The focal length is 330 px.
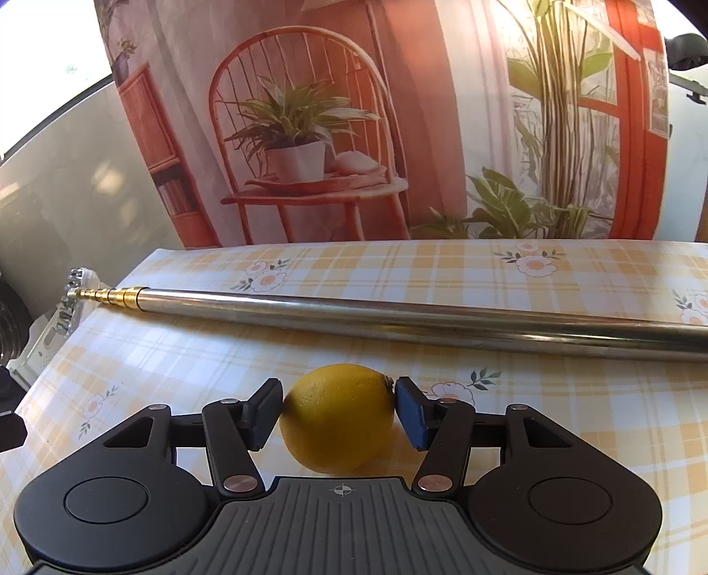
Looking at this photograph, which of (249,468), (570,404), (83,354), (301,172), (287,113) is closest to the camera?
(249,468)

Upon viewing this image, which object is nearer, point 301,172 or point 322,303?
point 322,303

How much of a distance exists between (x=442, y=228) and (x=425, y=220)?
3.8 centimetres

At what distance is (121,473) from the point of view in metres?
0.05

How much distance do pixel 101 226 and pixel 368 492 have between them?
4.468 feet

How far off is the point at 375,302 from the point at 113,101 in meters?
1.21

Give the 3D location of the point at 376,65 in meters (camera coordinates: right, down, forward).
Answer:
(0.061, -0.400, 0.434)

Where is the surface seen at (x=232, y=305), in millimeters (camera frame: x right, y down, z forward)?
(-92, -3, 277)

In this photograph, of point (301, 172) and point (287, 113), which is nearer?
point (287, 113)

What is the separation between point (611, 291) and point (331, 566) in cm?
29.1

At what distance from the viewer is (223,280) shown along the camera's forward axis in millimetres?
371

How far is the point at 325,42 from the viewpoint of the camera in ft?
1.41

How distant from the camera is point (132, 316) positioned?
36.3 centimetres

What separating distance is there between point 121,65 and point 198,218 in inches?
20.95

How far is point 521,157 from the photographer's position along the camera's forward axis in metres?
0.44

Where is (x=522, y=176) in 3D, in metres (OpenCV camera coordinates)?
(0.308, -0.224, 0.464)

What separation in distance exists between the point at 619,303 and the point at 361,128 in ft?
1.63

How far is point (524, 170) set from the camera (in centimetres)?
45.6

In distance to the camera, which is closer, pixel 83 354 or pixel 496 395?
pixel 496 395

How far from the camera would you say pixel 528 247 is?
0.29 m

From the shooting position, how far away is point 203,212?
2.671ft

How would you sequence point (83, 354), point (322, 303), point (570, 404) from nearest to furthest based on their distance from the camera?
1. point (570, 404)
2. point (322, 303)
3. point (83, 354)

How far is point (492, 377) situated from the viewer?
0.19 meters
